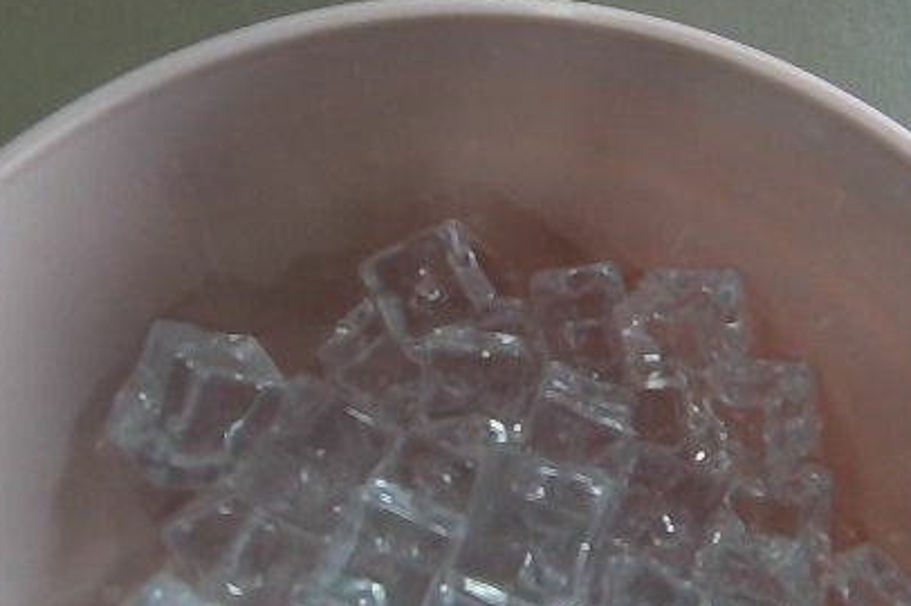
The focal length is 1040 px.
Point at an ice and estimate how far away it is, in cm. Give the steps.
Position in the image: (203, 389)
Edges: (156, 483), (233, 334)
Span in pixels = sqrt((233 - 156)**2 + (483 - 334)**2) = 168 px
Actual span ~ 3.0 cm
Depth = focal length * actual span / span in pixels = 1040 * 3.0 / 168 = 18.6 cm
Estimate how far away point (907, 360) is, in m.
0.172
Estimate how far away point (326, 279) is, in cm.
20.0
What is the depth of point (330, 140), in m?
0.171
